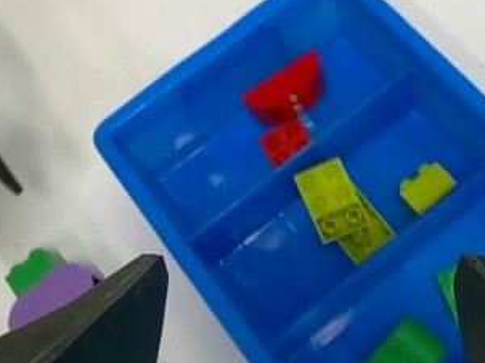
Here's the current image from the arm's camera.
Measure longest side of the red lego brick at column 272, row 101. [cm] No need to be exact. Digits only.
6
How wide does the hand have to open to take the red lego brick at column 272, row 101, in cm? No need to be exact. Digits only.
3
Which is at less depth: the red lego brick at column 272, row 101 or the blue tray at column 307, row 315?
blue tray
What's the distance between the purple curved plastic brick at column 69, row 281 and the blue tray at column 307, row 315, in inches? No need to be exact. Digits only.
7
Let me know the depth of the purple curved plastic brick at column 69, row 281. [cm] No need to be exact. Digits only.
42
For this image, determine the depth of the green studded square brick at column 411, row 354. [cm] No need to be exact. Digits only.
38
